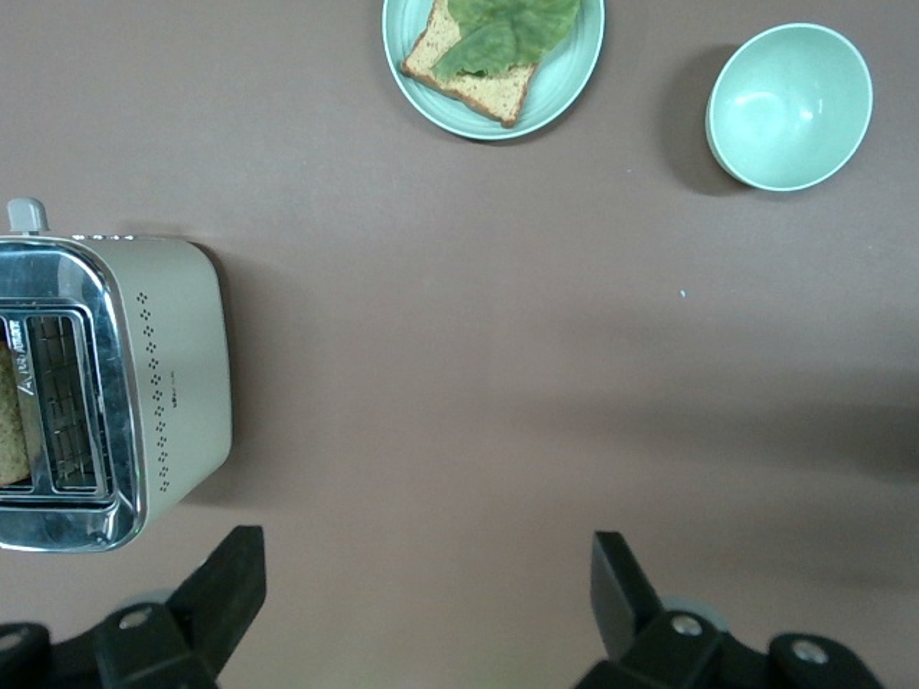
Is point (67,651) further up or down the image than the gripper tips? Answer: down
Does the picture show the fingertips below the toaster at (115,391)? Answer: yes
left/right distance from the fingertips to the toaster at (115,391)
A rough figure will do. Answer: left: 25 centimeters
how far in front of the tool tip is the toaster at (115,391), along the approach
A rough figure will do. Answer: 26 centimeters
